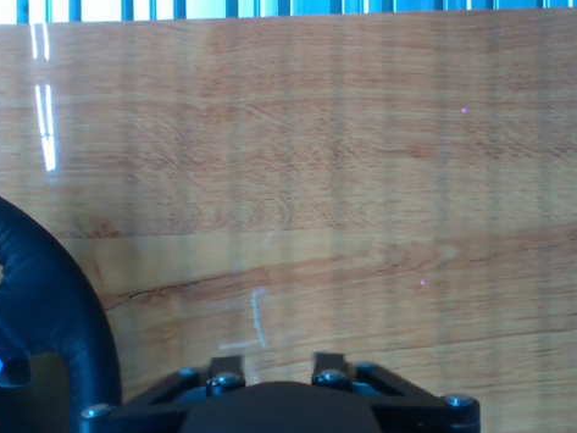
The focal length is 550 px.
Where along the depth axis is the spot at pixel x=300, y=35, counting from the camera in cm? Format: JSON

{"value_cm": 42.3}

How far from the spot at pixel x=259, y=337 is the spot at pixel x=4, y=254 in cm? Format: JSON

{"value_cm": 18.9}

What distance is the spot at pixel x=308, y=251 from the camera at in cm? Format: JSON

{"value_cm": 42.4}

